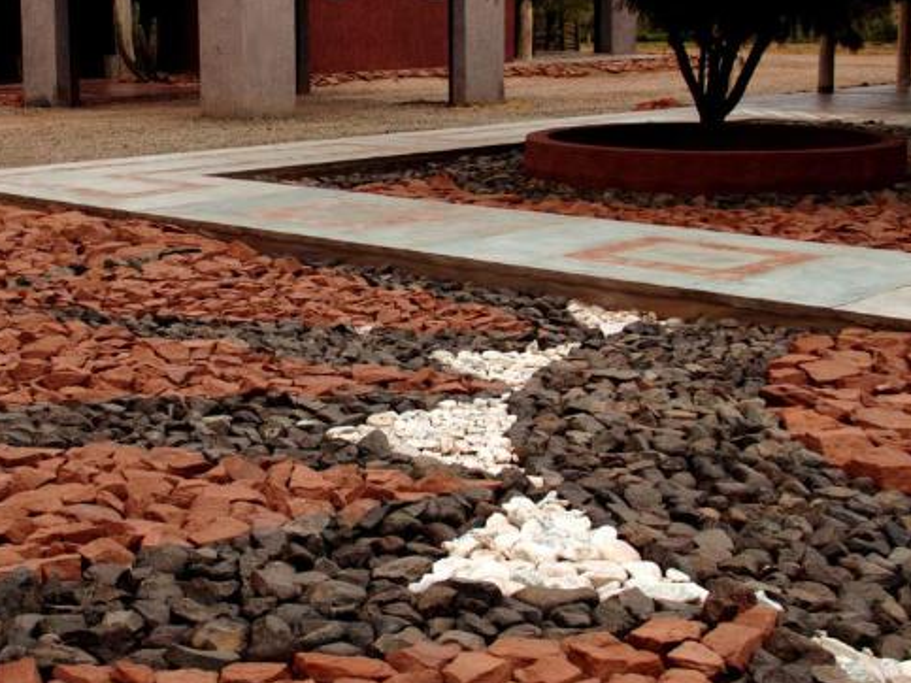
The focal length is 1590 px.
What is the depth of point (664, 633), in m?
3.096
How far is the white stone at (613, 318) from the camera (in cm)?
623.8
